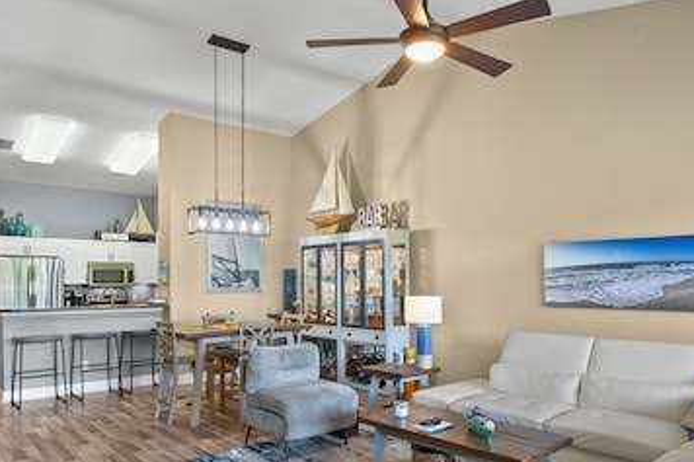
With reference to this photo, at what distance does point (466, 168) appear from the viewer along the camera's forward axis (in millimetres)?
5490

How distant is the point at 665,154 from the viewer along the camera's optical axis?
4.18 m

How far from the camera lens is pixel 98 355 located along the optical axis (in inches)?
259

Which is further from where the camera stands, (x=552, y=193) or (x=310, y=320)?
(x=310, y=320)

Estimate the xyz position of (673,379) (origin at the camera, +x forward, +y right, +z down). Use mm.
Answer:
(3657, 2247, 1034)

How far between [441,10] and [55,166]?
20.7 ft

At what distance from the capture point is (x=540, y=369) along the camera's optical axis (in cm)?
430

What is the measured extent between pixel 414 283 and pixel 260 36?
9.64 ft

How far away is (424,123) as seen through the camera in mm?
5944

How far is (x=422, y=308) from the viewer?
17.0 ft

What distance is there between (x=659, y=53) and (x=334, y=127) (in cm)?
379

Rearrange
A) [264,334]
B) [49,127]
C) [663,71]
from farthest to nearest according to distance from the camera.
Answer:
[49,127] → [264,334] → [663,71]

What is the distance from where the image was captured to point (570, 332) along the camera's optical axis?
4.57 meters

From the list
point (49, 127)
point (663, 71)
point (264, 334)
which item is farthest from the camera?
point (49, 127)

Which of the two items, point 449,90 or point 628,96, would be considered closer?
point 628,96

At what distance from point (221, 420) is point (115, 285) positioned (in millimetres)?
4481

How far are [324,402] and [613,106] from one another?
331 centimetres

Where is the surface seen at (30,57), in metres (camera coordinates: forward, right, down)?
(5.10, -2.93, -1.57)

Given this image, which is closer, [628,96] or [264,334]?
[628,96]

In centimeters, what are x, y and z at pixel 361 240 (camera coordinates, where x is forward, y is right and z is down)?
(605, 16, 13)

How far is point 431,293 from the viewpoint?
5735 millimetres

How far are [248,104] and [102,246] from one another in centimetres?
387

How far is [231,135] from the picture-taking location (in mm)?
7214
